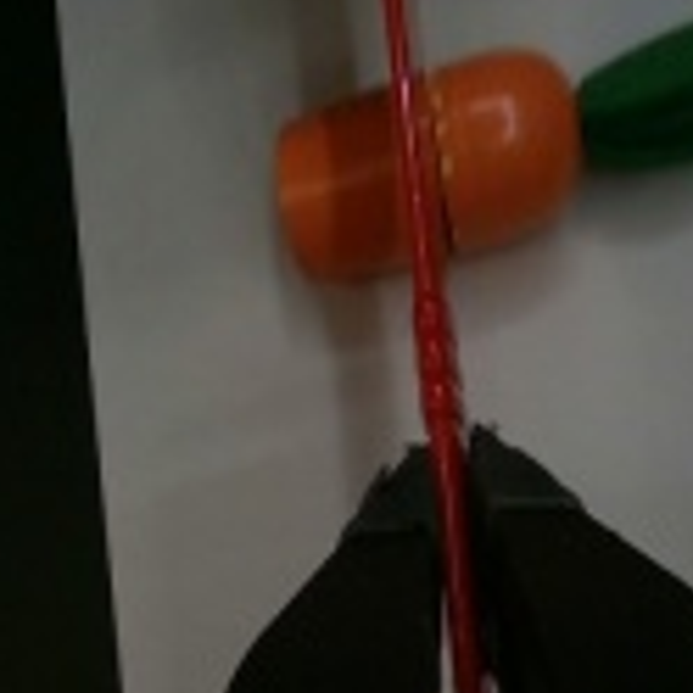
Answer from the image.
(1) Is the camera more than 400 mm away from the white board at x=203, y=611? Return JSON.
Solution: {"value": false}
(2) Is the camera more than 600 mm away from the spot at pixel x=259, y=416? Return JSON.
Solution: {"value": false}
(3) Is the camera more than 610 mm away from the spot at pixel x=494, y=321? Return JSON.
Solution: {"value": false}
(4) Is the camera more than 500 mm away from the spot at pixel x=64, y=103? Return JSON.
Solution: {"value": false}
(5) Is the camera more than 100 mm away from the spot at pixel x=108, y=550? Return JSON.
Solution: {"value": true}
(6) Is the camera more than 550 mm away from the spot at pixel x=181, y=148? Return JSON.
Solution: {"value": false}
